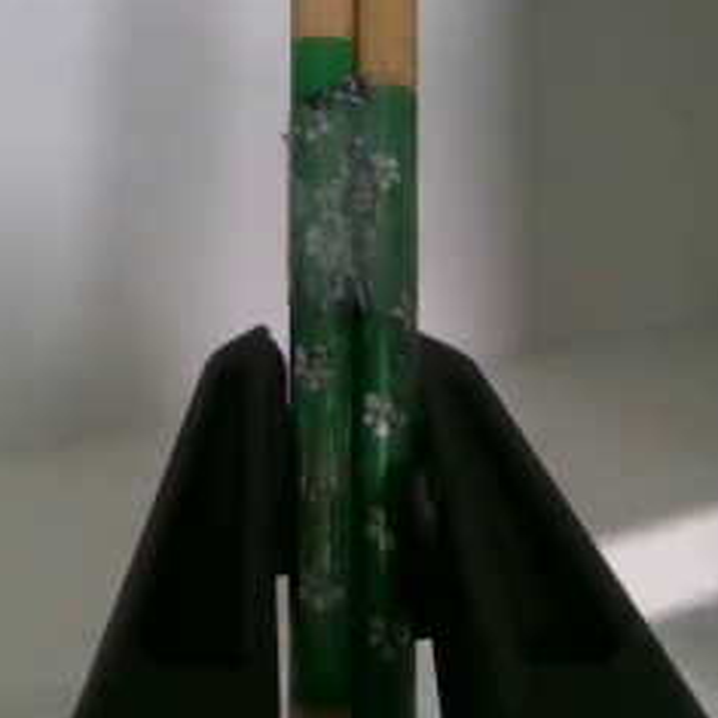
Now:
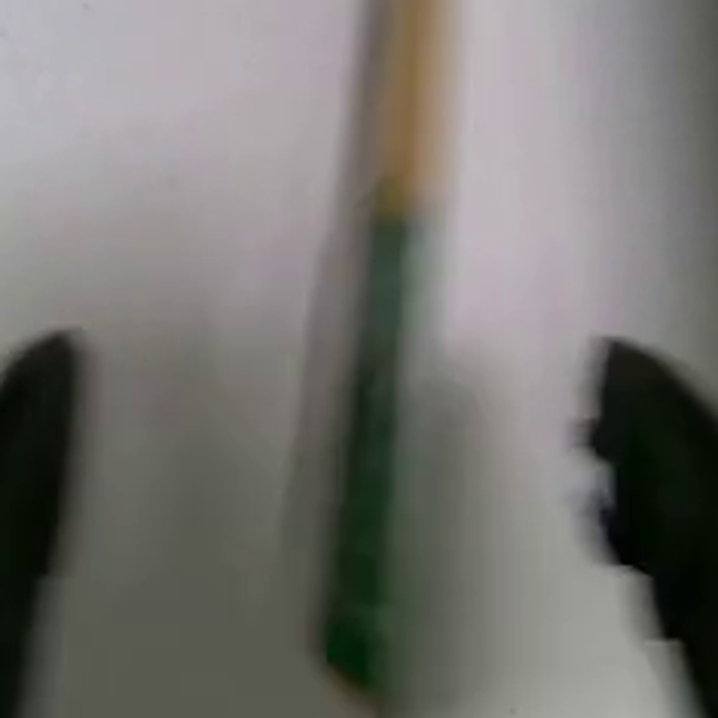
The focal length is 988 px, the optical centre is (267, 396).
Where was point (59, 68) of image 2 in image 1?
out of view
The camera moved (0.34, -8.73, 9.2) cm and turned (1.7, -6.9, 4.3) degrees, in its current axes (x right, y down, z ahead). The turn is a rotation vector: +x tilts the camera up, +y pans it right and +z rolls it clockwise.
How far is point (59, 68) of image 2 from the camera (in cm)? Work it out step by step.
In image 1: out of view, so can't triangulate
Depth by eye ≈ 16.5 cm
